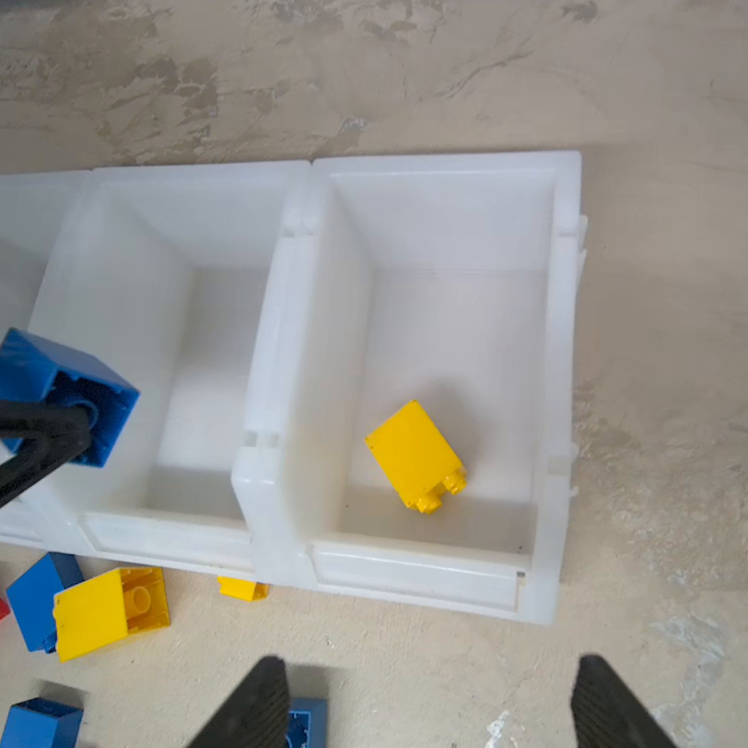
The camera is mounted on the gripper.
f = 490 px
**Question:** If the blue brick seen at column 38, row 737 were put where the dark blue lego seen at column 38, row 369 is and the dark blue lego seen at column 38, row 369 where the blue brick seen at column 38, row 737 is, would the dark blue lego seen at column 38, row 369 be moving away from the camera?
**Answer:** yes

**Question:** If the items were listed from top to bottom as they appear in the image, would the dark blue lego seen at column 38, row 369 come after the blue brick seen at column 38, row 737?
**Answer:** no

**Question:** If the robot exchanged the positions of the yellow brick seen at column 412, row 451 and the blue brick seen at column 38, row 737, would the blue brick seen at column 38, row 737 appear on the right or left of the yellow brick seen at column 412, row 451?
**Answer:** right

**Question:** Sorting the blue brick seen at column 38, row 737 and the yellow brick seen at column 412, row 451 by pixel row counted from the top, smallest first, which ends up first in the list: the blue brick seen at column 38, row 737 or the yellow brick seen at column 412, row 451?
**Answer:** the yellow brick

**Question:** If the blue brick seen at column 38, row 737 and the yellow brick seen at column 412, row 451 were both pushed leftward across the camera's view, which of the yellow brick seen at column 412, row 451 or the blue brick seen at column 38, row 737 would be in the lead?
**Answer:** the blue brick

